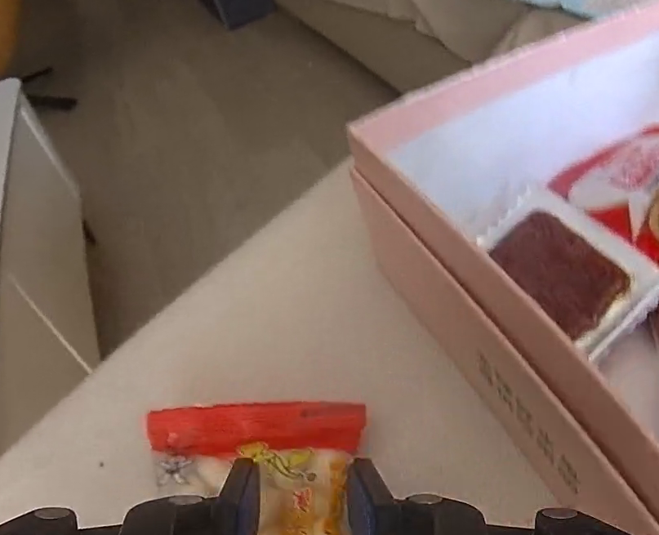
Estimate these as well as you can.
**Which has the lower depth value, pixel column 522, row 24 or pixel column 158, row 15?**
pixel column 522, row 24

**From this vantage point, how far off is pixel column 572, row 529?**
8.0 cm

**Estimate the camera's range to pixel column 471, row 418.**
18.4 cm

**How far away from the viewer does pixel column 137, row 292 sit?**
106.8 cm

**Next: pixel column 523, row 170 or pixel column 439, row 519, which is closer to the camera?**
pixel column 439, row 519

